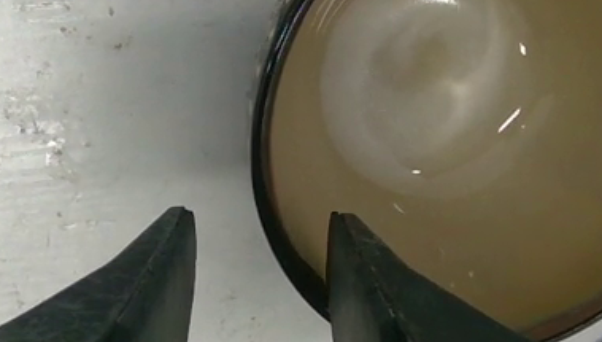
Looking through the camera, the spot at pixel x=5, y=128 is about 17 cm away.
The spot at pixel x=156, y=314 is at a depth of 9 cm.
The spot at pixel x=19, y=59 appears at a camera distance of 17 cm.
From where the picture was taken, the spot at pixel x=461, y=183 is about 20 cm away.
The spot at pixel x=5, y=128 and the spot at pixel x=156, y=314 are 10 cm apart.
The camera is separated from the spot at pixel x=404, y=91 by 19 cm.
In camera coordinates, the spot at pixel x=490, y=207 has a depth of 19 cm.
